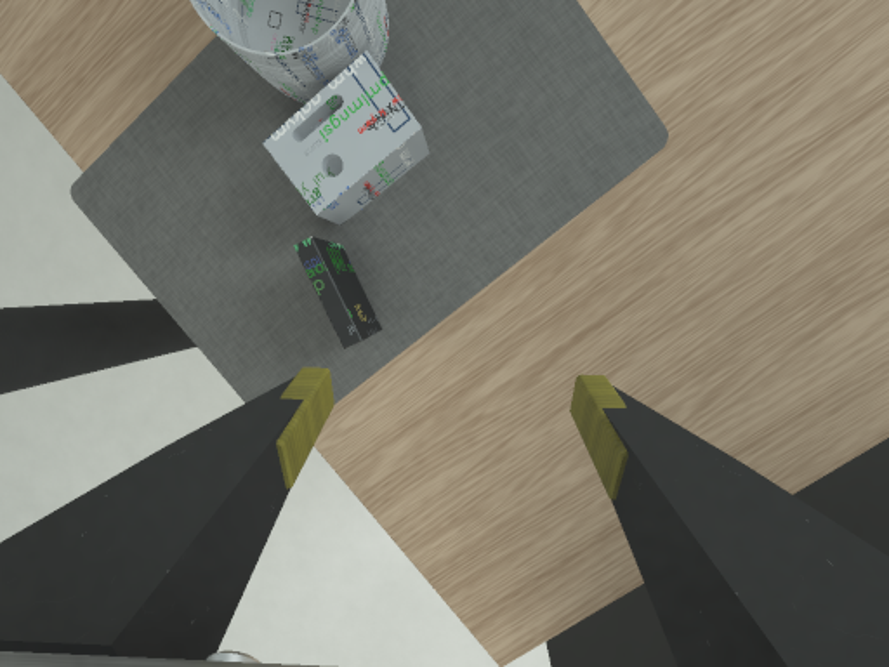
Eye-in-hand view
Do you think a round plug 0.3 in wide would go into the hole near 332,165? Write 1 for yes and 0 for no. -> 1
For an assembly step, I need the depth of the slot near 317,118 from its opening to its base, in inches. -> 0.4 in.
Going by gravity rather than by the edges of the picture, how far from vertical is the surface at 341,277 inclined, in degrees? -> 1 degree.
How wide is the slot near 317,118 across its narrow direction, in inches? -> 0.3 in.
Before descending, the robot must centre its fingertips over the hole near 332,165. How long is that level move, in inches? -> 5.0 in.
